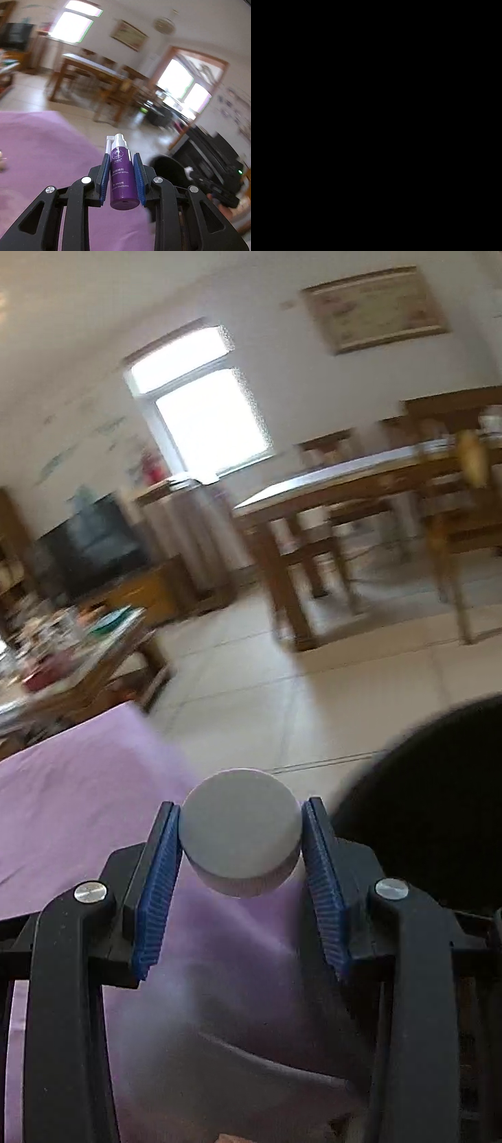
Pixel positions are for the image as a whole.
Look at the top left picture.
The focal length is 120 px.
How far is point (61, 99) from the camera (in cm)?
183.6
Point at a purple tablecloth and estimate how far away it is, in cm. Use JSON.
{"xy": [32, 154], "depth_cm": 20.3}
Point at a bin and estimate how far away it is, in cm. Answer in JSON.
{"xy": [166, 170], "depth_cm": 49.2}
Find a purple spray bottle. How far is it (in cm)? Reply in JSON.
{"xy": [122, 178], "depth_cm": 9.4}
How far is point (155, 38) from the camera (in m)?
2.709
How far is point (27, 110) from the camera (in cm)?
119.7
